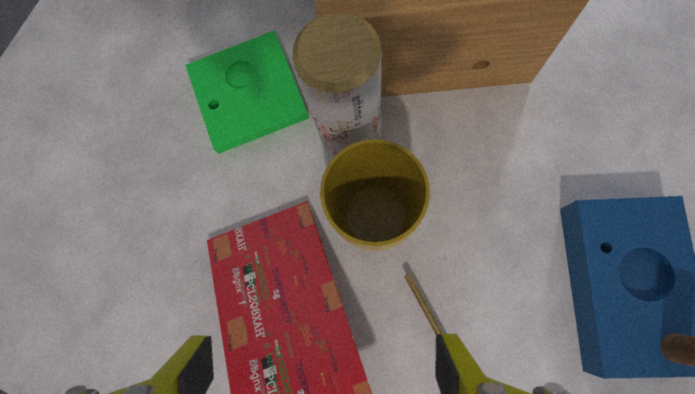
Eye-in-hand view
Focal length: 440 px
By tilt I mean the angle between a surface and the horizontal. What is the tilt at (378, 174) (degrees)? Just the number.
80
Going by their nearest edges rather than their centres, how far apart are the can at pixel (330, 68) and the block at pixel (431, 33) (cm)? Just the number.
0.4
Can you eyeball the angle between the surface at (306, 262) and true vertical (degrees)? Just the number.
69
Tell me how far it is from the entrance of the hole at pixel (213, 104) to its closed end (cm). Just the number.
1.0
